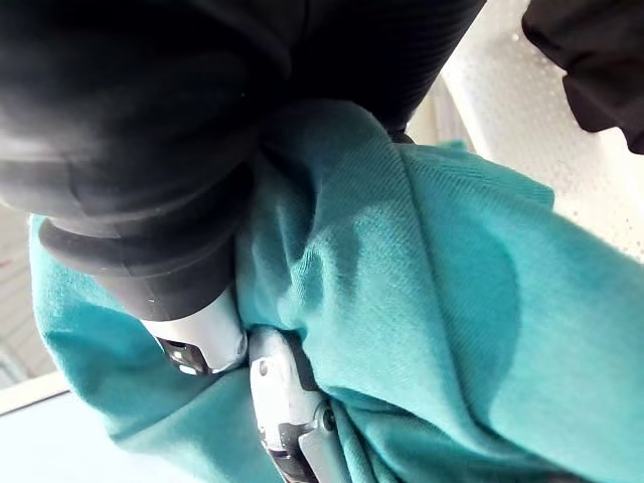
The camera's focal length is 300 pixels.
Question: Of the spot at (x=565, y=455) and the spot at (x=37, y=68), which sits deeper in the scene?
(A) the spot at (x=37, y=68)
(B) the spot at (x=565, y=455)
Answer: B

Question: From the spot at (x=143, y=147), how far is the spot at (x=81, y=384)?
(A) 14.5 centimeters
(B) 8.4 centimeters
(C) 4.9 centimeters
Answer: B

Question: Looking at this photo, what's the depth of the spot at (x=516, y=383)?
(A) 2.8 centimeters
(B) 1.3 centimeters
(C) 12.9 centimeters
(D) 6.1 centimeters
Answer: D

